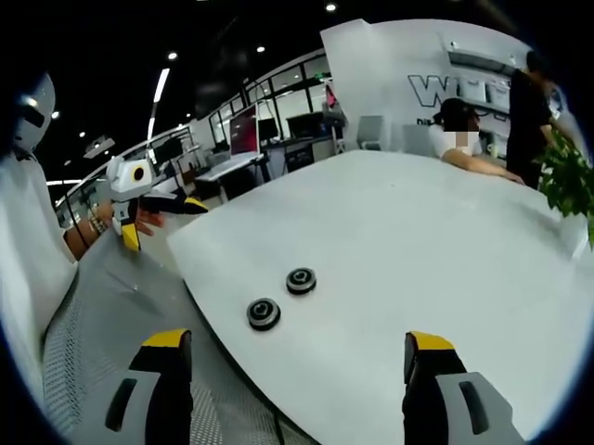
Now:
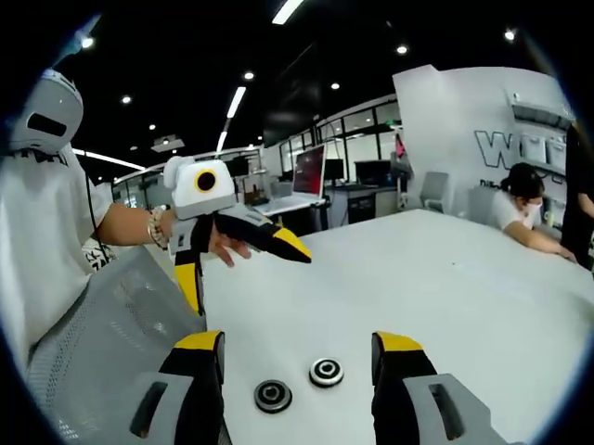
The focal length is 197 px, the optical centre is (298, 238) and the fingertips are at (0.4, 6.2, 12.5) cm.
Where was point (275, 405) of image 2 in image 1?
[266, 319]
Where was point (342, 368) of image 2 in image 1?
[313, 274]
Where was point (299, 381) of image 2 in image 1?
[279, 294]
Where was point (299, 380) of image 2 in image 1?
[279, 294]
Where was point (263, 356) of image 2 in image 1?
[240, 286]
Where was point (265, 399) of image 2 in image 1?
[257, 315]
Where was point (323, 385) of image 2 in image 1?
[300, 291]
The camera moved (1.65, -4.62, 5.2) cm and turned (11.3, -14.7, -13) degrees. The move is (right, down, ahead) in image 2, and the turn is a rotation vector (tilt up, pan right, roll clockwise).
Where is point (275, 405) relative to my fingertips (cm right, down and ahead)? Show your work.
Same point in image 1: (266, 319)
Lens distortion: too large to triangulate
Depth ≈ 15.4 cm
Right of the camera ≈ -2.6 cm
Down from the camera ≈ 18.1 cm
Offset = (right, down, depth) − fingertips = (-2.6, 18.1, 15.4) − (0.4, 6.2, 12.5) = (-3.0, 11.9, 2.9) cm
Between the fingers? no
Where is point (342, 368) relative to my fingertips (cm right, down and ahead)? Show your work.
Same point in image 1: (313, 274)
Lens distortion: too large to triangulate
Depth ≈ 19.4 cm
Right of the camera ≈ 5.3 cm
Down from the camera ≈ 15.7 cm
Offset = (right, down, depth) − fingertips = (5.3, 15.7, 19.4) − (0.4, 6.2, 12.5) = (4.9, 9.5, 6.9) cm
Between the fingers? no
